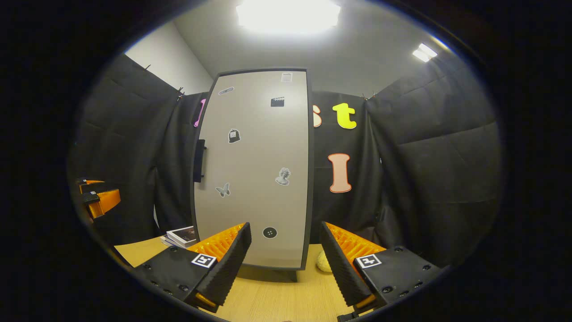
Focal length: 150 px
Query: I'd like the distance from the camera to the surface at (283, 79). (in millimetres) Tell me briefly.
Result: About 440 millimetres from the camera.
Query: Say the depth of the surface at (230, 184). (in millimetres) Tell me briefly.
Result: Maybe 402 millimetres.
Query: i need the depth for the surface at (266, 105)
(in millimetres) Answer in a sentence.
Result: It's about 426 millimetres away.
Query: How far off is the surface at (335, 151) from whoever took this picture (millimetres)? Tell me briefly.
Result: Close to 1030 millimetres.
